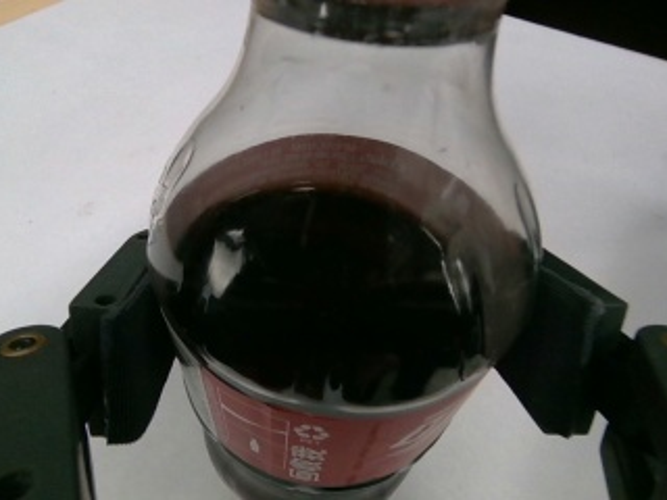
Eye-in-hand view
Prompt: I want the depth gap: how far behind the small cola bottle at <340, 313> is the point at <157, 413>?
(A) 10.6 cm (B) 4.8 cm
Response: A

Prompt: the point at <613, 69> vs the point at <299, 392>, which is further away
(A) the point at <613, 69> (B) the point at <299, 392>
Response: A

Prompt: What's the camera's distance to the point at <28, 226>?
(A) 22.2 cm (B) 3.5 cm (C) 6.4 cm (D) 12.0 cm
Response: A

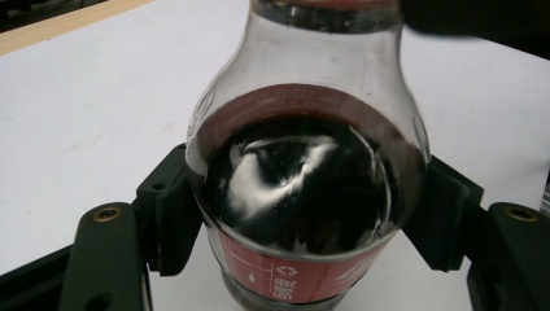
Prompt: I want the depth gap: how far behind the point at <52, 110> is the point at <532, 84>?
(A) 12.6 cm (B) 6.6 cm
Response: B

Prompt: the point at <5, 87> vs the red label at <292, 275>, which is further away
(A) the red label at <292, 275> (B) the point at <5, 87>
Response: B

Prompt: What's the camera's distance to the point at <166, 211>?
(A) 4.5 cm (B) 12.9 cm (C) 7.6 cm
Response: C

